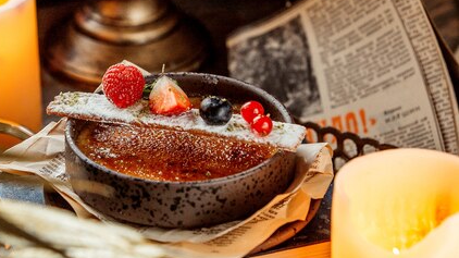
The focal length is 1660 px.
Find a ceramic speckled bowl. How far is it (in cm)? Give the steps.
Location: (187, 193)
Endpoints: (81, 195), (292, 151)
Size in the image = sqrt((292 - 81)**2 + (195 - 151)**2) = 216 px
Real size ~ 11.4 cm
Depth = focal length * real size / size in the image = 1660 * 11.4 / 216 = 87.6 cm
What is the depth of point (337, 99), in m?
1.146
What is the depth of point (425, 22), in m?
1.095
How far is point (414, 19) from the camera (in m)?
1.105
